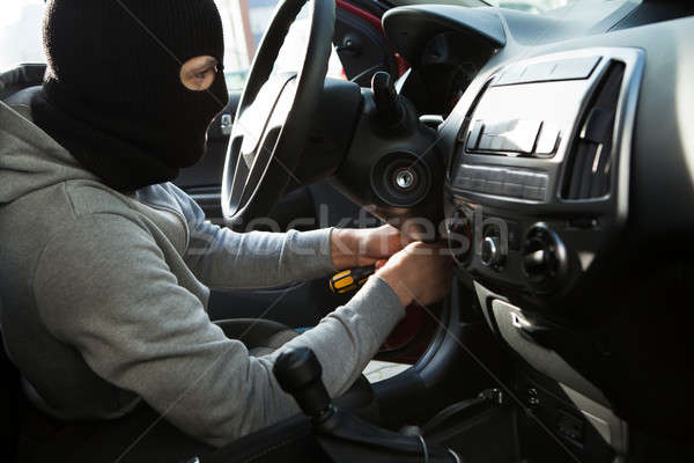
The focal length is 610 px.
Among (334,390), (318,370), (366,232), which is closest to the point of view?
(318,370)

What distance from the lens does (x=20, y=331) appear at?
795mm

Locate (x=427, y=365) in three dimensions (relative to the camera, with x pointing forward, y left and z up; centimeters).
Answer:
(138, -18, -30)

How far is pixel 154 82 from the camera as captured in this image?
838 millimetres

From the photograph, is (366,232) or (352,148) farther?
(366,232)

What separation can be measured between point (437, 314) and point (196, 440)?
78cm

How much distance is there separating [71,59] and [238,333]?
0.57m

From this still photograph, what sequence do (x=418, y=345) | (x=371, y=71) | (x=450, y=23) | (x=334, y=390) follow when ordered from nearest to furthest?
(x=334, y=390)
(x=450, y=23)
(x=418, y=345)
(x=371, y=71)

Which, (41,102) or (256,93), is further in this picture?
(256,93)

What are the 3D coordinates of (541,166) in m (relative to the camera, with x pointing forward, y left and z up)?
(0.79, -0.25, 0.09)

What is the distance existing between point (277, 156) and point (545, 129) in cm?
37

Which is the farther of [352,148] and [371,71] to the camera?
[371,71]

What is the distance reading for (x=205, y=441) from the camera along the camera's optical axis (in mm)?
830

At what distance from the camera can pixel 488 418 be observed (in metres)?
1.26

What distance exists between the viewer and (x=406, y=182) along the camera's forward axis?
1040 millimetres

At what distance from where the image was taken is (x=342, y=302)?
75.9 inches

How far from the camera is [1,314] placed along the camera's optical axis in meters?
0.81

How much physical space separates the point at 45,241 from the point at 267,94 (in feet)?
1.64

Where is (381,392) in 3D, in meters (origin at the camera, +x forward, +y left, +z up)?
(1.31, -0.07, -0.35)

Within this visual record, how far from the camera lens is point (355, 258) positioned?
1271 millimetres

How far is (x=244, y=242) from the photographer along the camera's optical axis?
4.40ft

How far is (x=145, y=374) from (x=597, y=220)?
1.91 feet

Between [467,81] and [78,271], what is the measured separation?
0.84 metres
